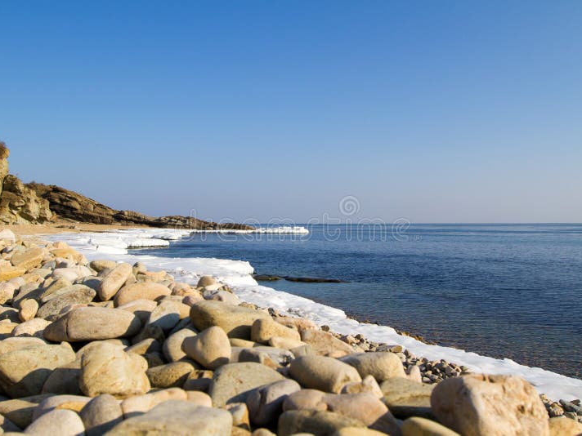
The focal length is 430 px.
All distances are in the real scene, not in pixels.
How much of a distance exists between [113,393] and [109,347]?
0.48 meters

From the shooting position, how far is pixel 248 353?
461 cm

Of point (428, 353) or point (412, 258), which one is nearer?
point (428, 353)

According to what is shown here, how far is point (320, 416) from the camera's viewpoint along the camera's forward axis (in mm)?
3287

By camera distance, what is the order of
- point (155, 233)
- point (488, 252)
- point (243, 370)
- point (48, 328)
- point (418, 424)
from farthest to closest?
1. point (155, 233)
2. point (488, 252)
3. point (48, 328)
4. point (243, 370)
5. point (418, 424)

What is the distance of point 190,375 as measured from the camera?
441cm

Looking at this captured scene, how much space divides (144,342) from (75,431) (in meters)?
2.01

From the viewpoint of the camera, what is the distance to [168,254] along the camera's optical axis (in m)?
36.4

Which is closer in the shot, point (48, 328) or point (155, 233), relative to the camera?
point (48, 328)

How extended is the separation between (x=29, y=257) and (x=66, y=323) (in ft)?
23.0

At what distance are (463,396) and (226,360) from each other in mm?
2386

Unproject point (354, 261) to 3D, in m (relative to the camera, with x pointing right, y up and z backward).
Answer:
(4.66, -3.22, -31.41)

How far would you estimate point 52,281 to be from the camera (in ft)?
26.2

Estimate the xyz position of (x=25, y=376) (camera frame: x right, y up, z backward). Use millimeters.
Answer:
(-2747, -1649, -4489)

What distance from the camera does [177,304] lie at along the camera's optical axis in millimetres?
6209

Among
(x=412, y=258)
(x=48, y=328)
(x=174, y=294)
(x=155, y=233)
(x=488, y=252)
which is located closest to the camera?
(x=48, y=328)

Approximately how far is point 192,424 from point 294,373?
1414mm

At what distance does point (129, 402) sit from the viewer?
3.50 meters

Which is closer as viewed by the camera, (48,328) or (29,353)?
(29,353)

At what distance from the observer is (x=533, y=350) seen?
992 centimetres

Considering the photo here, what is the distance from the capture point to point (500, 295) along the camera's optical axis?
1707 centimetres

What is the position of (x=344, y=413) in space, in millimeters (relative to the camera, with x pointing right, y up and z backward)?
(433, -1580, -3449)

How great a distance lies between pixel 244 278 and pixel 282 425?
15.1m
